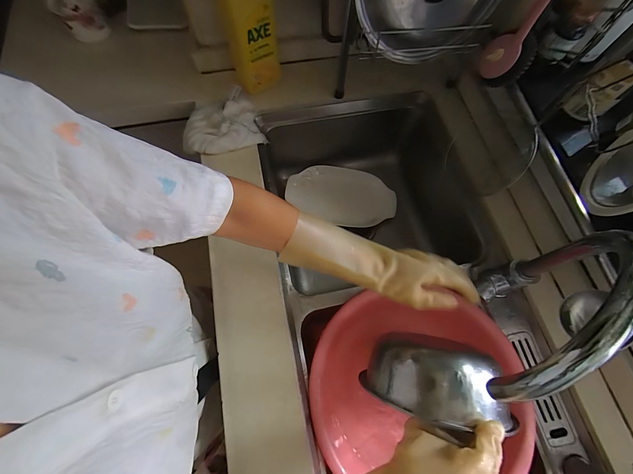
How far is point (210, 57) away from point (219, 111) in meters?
0.157

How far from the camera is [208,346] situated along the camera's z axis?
18.96 inches

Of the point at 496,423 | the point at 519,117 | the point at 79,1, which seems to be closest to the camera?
the point at 496,423

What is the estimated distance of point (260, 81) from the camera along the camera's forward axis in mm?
599

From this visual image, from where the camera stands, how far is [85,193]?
0.192 metres

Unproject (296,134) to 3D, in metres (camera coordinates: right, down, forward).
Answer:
(-0.048, -0.249, 0.686)

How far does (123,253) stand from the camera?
9.52 inches

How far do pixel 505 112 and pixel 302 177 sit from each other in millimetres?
477

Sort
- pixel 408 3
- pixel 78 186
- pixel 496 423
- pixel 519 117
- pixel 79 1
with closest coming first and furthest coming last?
pixel 78 186, pixel 496 423, pixel 408 3, pixel 519 117, pixel 79 1

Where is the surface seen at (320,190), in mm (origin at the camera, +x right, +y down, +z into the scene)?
(11, -132, 811)

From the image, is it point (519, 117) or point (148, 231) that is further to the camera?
point (519, 117)

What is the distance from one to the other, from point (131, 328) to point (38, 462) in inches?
4.35

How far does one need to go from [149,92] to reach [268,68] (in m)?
0.334

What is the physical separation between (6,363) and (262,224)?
210 millimetres

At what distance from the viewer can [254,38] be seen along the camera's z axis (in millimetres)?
518

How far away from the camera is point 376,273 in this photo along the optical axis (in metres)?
0.365

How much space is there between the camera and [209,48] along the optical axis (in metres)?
0.617

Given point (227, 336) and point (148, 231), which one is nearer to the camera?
point (148, 231)

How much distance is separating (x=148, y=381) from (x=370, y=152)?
0.695 meters

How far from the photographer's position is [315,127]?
68.1cm

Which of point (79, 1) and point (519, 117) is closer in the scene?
point (519, 117)

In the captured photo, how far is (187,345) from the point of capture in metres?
0.341

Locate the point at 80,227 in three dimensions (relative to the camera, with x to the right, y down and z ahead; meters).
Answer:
(-0.164, -0.007, 0.197)
